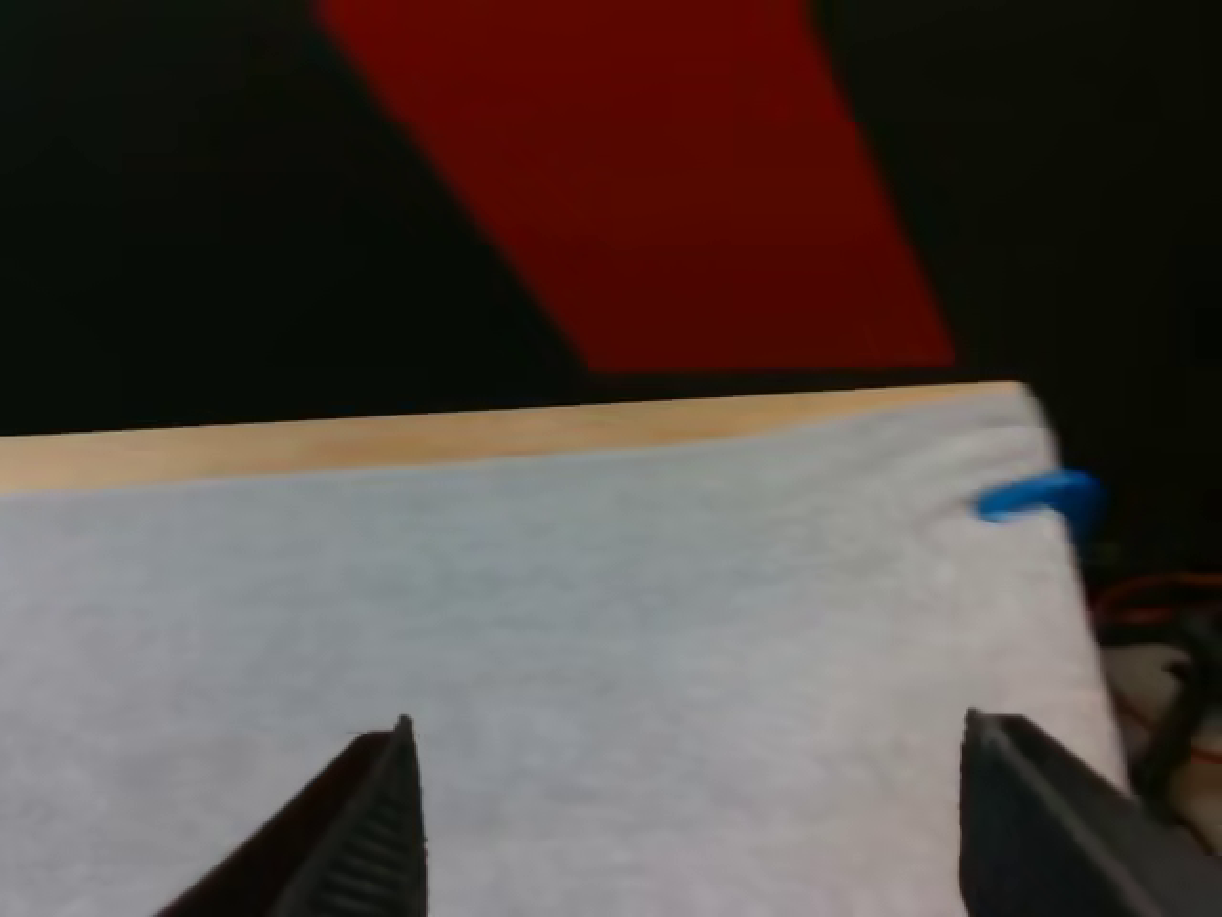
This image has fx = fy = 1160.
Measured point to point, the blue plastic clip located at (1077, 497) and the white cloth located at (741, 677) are 0.181 meters apart.
